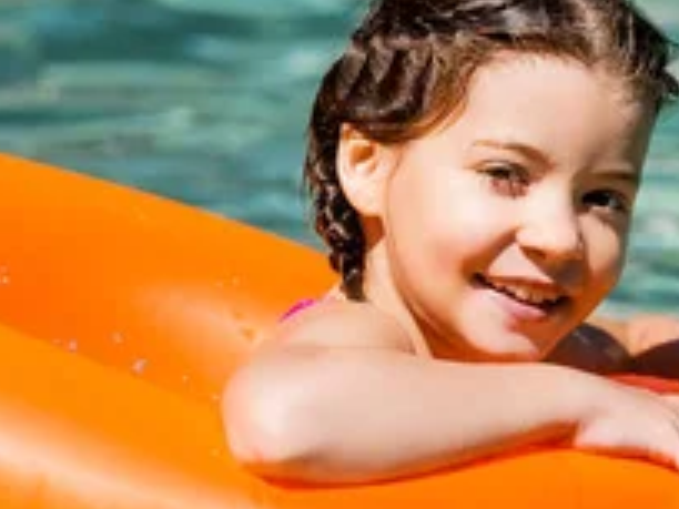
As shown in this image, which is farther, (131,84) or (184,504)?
(131,84)

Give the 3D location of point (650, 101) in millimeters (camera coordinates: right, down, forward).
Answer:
(419, -206, 3816)

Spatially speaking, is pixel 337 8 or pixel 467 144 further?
pixel 337 8

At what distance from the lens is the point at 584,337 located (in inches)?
172

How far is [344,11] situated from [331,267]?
535 centimetres

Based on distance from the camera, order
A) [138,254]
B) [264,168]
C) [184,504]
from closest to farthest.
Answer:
[184,504]
[138,254]
[264,168]

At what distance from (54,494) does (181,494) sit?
0.15 metres

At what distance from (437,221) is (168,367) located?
2.89 feet

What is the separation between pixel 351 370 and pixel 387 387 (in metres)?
0.05

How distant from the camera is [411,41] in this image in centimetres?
389

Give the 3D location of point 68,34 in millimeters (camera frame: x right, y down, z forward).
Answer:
(-874, -707, 9105)

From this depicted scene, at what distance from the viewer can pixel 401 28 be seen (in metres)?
3.94

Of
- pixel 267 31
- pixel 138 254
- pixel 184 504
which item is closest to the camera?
pixel 184 504

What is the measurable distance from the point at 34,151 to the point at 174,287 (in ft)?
10.3

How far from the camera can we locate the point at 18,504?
337 cm

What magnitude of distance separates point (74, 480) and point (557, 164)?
2.58 feet

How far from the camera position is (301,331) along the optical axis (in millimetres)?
3711

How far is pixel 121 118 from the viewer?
318 inches

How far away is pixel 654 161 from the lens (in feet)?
25.8

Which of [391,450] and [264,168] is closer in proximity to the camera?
[391,450]

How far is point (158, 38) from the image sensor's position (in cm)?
916

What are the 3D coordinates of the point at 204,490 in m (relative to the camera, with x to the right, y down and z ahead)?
(-0.16, 0.28, 3.35)

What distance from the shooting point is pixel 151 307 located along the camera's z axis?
4524mm
